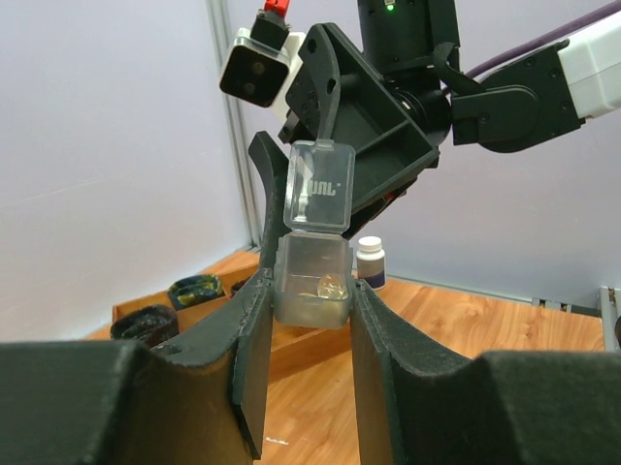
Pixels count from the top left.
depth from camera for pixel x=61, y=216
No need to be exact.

0.61 m from the camera.

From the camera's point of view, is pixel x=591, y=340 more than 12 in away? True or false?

True

